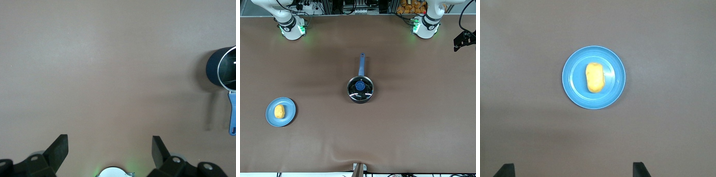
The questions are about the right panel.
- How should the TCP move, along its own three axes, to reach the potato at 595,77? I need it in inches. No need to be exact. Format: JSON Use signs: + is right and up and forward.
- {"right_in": 2, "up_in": 2, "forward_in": 17}
